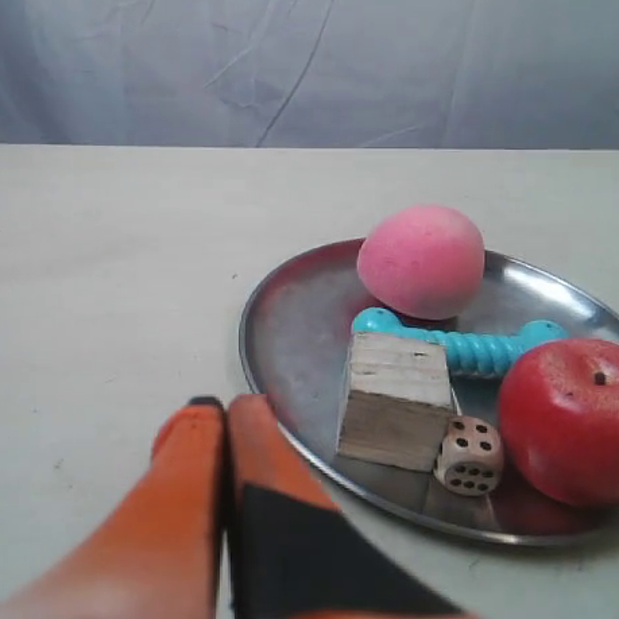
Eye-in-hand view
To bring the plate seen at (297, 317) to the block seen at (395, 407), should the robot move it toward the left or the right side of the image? right
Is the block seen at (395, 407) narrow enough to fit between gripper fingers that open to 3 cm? no
